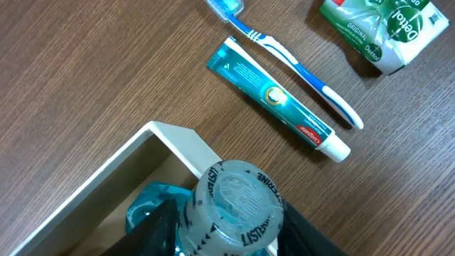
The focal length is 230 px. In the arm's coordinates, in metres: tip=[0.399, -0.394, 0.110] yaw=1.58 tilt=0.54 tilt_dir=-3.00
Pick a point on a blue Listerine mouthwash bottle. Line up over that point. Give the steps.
Blue Listerine mouthwash bottle: at (229, 220)
Going straight down, the gripper lands at: (225, 210)
Offset right in the image ≈ 0.004 m
Offset up in the image ≈ 0.004 m
Image right, in the arm's axes = (cos(yaw), sin(yaw)) = (cos(1.58), sin(1.58)) = (-0.009, 1.000)
Image up, in the arm's axes = (-sin(yaw), cos(yaw)) = (-1.000, -0.009)
Move = offset right * image right + offset up * image up = 0.004 * (-0.009, 1.000) + 0.004 * (-1.000, -0.009) = (-0.004, 0.004) m
Target = tip + move = (0.399, -0.394) + (-0.004, 0.004) = (0.395, -0.390) m
Length of the move = sqrt((-0.004)^2 + 0.004^2) = 0.006 m
Lined up before moving (within 0.02 m)? 0.006 < 0.02, so yes
